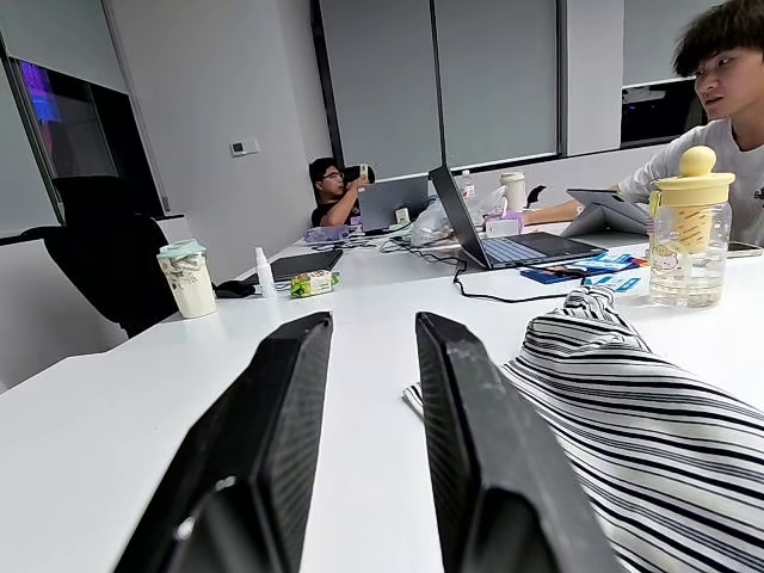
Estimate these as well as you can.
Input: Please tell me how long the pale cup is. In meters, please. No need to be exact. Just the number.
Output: 0.15
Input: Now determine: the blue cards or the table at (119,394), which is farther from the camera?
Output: blue cards
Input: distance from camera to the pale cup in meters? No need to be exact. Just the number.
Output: 0.69
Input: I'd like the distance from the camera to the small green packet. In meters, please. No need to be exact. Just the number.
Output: 0.76
